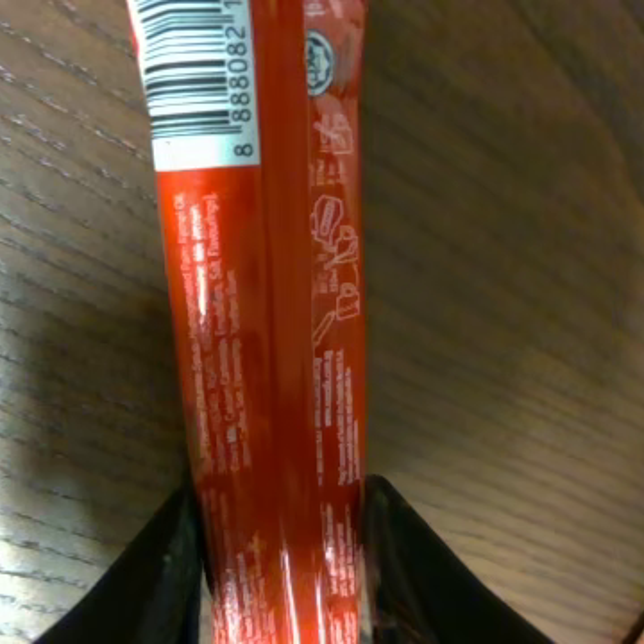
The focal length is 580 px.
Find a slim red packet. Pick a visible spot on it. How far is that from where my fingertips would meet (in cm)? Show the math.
Where the fingertips would meet: pixel (261, 532), depth: about 9.5 cm
Slim red packet: pixel (245, 61), depth: about 6.9 cm
Forward = object depth - fingertip depth = 6.9 - 9.5 = -2.6 cm
Right of the fingertips: about -0.2 cm
Down from the fingertips: about -6.5 cm
Straight-line distance = sqrt(forward^2 + right^2 + down^2) = sqrt((-2.6)^2 + (-0.2)^2 + (-6.5)^2) = 7.0 cm
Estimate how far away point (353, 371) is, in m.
0.085
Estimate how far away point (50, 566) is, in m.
0.093
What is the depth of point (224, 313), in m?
0.077
